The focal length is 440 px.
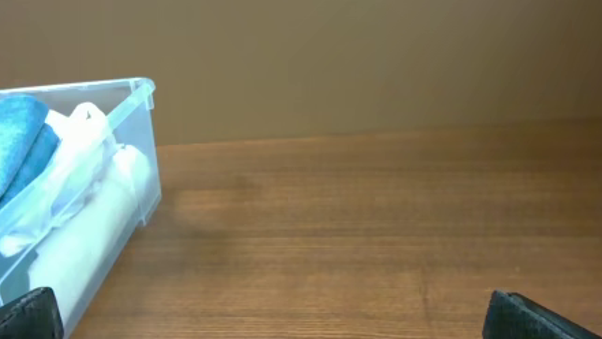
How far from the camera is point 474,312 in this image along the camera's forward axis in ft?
1.09

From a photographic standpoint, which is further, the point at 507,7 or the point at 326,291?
the point at 507,7

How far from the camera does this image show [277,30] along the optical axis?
0.57 m

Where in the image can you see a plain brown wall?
(397, 14)

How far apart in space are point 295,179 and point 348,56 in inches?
7.18

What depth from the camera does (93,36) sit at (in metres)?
0.58

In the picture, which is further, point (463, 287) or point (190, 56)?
point (190, 56)

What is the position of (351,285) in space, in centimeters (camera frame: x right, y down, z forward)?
(4.1, 9.4, 36.9)

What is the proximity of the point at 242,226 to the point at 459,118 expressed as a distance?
0.35 metres

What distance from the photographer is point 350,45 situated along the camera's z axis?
0.57 m

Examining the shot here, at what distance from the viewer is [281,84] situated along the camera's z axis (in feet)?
1.98

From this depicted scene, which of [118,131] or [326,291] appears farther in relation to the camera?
[118,131]

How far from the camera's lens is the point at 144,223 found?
467mm

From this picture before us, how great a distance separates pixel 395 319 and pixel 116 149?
0.28 m

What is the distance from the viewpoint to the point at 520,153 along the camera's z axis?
53.5 centimetres

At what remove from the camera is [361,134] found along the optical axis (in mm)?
622

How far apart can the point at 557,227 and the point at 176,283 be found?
345 mm

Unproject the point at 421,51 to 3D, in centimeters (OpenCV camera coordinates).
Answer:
(15.5, -15.4, 57.4)
